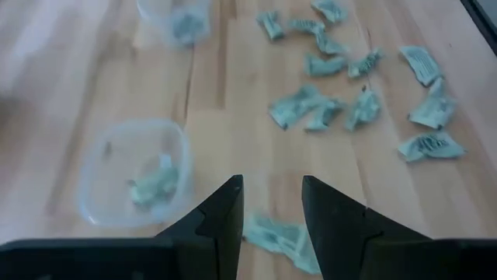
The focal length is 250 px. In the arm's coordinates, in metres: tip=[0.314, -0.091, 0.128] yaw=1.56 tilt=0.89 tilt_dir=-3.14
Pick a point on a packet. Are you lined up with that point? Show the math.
Packet: pixel (273, 233)
Going straight down, the gripper lands at: (265, 238)
Error right in the picture: about 0.007 m
Error up in the picture: about 0.004 m
Picture right, in the arm's axes = (cos(yaw), sin(yaw)) = (cos(1.56), sin(1.56)) = (0.011, 1.000)
Picture up, in the arm's axes = (-sin(yaw), cos(yaw)) = (-1.000, 0.011)
Move = error right * picture right + error up * picture up = 0.007 * (0.011, 1.000) + 0.004 * (-1.000, 0.011) = (-0.004, 0.007) m
Goal = tip + move = (0.314, -0.091) + (-0.004, 0.007) = (0.310, -0.084) m
Length of the move = sqrt((-0.004)^2 + 0.007^2) = 0.008 m
Lined up (within 0.02 m)? 0.008 < 0.02, so yes
